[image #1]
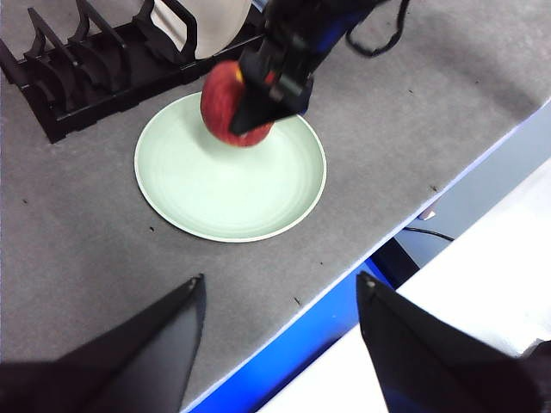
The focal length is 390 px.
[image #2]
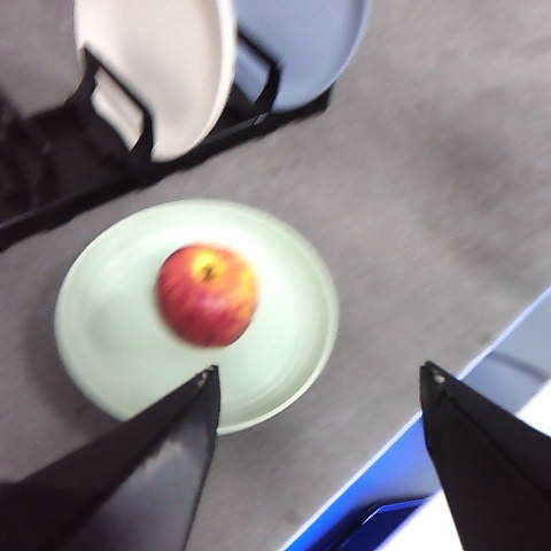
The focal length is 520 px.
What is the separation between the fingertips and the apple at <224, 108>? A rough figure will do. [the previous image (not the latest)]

The gap is 27 cm.

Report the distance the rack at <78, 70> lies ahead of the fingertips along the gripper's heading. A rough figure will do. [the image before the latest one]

30 cm forward.

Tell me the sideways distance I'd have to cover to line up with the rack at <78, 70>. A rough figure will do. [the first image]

Around 20 cm left.

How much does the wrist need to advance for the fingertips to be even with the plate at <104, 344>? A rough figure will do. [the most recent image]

23 cm or so.

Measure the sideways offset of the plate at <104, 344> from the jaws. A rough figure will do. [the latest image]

Roughly 16 cm left.

